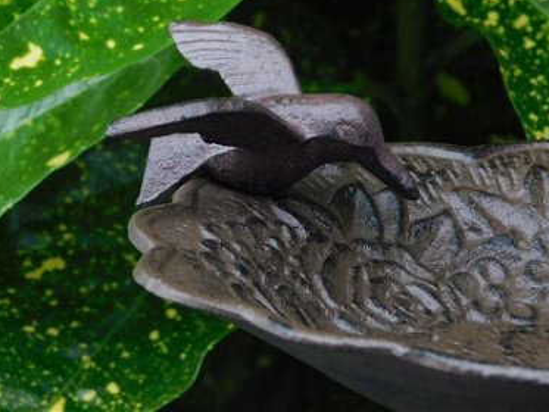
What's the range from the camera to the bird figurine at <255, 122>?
approximately 0.491 metres
